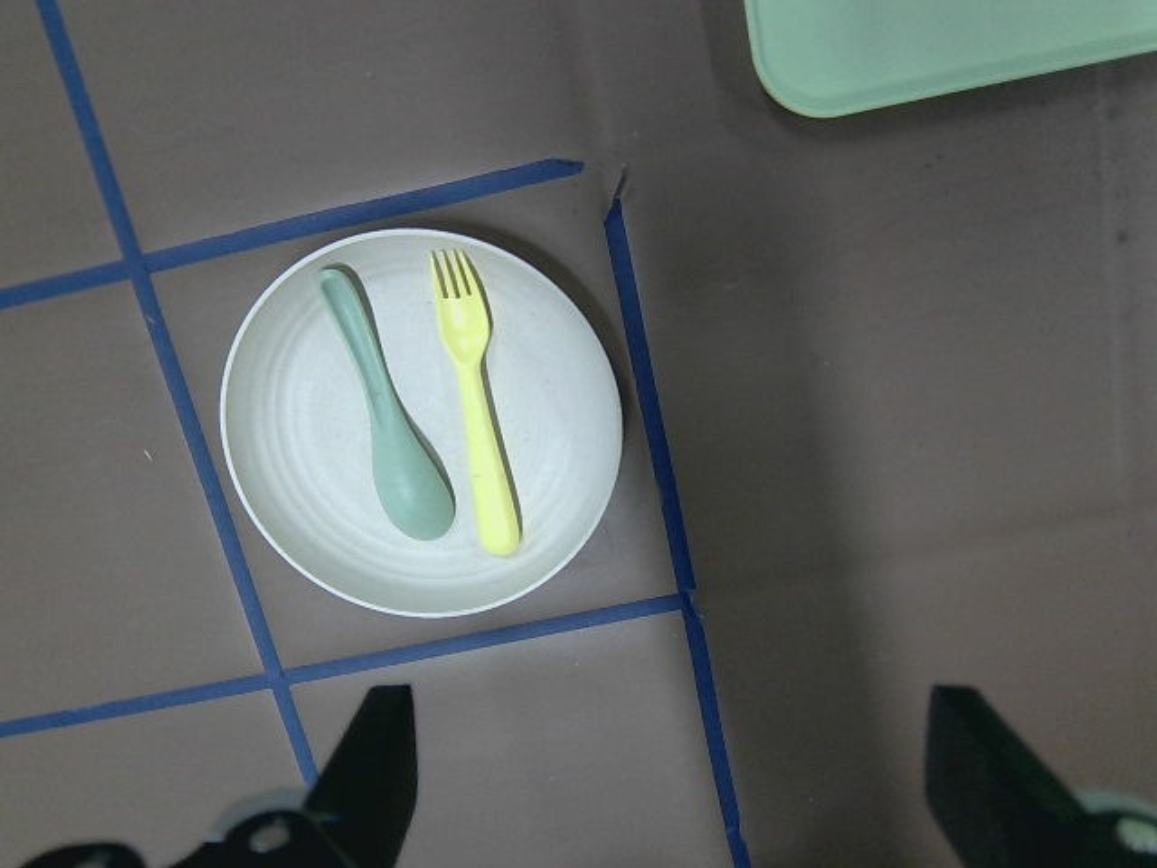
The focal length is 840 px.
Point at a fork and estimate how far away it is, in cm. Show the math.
Location: (460, 297)
Edges: (450, 252), (508, 554)
Size in pixels = √((508 − 450)² + (554 − 252)²) = 308 px
Real size ≈ 15.7 cm
Depth = focal length × real size / size in pixels = 840 × 15.7 / 308 = 42.8 cm
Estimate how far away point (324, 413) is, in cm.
43.8
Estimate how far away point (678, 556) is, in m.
0.455
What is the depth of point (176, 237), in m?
0.418
